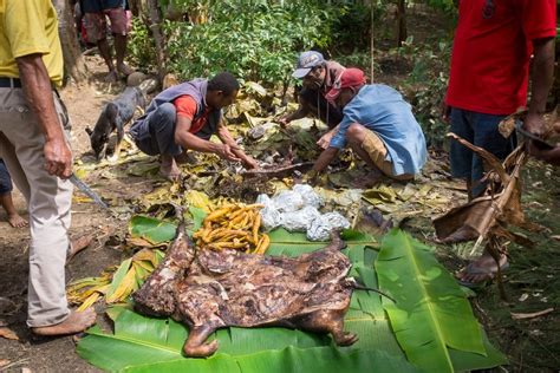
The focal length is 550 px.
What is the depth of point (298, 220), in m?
4.285
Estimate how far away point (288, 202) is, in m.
4.570
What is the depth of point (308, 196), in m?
4.750
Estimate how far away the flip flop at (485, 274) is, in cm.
352.7
